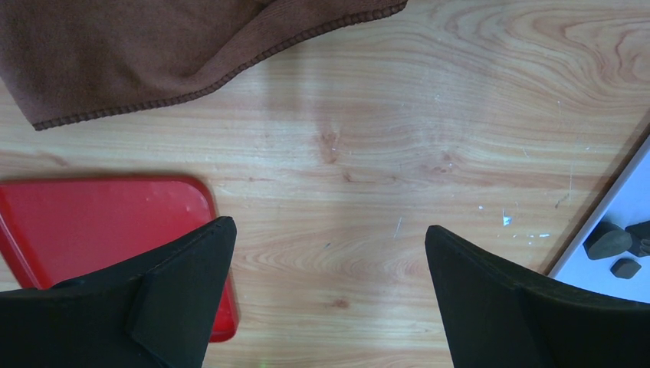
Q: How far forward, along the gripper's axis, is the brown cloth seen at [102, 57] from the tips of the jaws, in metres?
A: 0.114 m or so.
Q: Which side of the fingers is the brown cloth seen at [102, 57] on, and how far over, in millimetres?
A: Maybe 148 mm left.
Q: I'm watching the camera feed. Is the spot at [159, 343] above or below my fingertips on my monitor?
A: The spot at [159, 343] appears below the fingertips in the shot.
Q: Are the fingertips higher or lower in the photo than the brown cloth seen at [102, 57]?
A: In the photo, the fingertips appear lower than the brown cloth seen at [102, 57].
